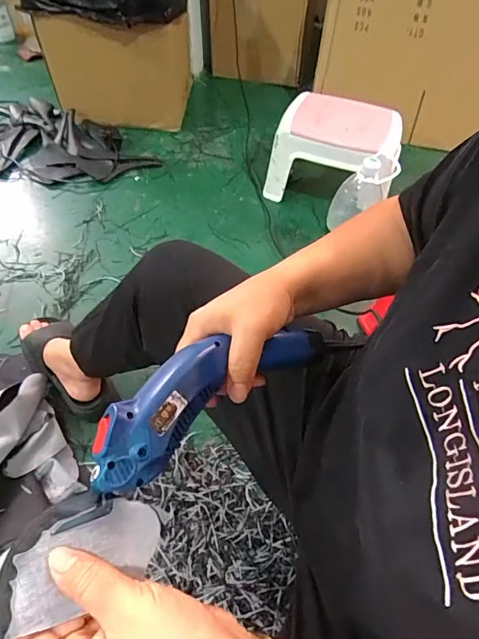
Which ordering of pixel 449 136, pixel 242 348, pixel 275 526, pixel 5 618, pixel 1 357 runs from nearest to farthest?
1. pixel 5 618
2. pixel 242 348
3. pixel 275 526
4. pixel 1 357
5. pixel 449 136

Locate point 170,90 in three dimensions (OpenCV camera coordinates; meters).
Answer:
(-0.230, -0.759, 1.454)

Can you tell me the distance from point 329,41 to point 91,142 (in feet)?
2.409

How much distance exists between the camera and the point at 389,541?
251 mm

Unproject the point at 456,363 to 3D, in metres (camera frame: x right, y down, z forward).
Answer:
(0.127, 0.026, 0.258)

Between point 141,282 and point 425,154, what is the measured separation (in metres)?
1.146

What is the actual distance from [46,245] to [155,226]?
269 millimetres

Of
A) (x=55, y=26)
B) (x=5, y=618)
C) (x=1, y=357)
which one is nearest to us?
(x=5, y=618)

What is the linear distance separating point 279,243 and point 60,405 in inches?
25.11

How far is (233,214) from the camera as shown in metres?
1.173

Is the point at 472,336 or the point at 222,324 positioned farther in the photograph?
the point at 222,324

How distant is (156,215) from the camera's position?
115.0 cm

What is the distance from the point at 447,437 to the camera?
0.256 meters

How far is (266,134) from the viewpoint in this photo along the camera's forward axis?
134.4cm

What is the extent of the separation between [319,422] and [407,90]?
1188 millimetres

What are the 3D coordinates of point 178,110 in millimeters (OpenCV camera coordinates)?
(-219, -752, 1580)

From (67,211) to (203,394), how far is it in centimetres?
100.7

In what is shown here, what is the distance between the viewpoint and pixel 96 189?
1191mm

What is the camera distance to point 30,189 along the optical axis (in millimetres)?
1187

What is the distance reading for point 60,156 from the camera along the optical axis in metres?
1.225

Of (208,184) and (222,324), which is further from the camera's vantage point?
(208,184)

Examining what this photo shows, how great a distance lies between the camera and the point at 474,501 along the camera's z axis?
22.4 cm

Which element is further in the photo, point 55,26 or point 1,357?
point 55,26
